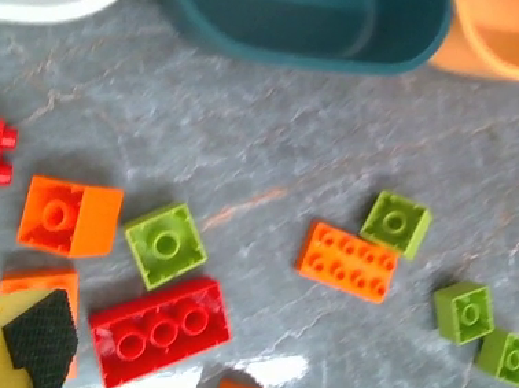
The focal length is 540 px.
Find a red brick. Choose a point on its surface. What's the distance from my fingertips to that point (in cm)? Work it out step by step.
Where the fingertips would meet: at (318, 316), depth ≈ 9.4 cm
Red brick: at (161, 331), depth ≈ 26.9 cm
Ahead = object depth - fingertip depth = 26.9 - 9.4 = 17.5 cm
Right of the fingertips ≈ -7.6 cm
Down from the fingertips ≈ 7.3 cm
Total distance = √(ahead² + right² + down²) = √(17.5² + (-7.6)² + 7.3²) = 20.4 cm
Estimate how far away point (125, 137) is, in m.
0.28
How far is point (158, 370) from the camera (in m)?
0.28
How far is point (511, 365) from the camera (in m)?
0.38
